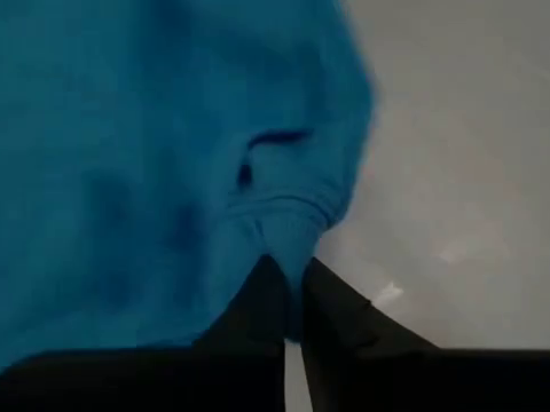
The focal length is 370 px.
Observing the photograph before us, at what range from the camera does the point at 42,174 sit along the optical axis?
0.653ft

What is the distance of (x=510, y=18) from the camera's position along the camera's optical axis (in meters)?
0.208

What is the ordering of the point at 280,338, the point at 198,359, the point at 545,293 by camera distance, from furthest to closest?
the point at 545,293
the point at 280,338
the point at 198,359

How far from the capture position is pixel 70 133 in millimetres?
205

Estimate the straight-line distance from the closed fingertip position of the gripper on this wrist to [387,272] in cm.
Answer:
8.5

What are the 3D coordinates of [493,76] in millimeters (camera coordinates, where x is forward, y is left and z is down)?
(200, -117, -70)

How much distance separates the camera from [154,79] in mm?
211

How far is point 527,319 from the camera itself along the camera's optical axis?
0.540ft

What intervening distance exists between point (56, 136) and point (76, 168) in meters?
0.025

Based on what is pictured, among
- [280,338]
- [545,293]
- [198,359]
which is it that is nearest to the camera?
[198,359]

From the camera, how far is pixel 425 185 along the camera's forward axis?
0.619ft

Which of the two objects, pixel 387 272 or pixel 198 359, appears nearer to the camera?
pixel 198 359

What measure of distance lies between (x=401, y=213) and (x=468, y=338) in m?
0.064

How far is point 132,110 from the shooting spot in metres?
0.207

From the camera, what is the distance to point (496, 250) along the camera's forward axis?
0.175 m

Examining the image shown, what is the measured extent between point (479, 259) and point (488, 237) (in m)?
0.012

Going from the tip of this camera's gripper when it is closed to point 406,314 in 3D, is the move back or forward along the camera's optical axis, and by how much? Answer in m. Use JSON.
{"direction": "forward", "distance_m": 0.063}

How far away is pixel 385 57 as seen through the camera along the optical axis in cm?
21.3

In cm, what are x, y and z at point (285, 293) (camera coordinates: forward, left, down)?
(8.2, -0.2, 1.9)

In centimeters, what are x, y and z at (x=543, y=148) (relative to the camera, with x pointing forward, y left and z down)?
(18.5, -13.3, -2.9)

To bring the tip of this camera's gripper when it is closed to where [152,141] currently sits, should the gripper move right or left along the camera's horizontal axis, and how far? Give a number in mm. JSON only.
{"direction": "left", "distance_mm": 74}

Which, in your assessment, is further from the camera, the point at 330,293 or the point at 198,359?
the point at 330,293

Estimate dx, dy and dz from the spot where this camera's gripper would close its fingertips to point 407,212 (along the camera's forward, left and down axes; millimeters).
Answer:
(77, -58, -17)

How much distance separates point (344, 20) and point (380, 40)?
26mm

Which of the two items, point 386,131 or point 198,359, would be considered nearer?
point 198,359

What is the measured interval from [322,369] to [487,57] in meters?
0.202

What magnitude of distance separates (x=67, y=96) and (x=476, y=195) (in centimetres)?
22.8
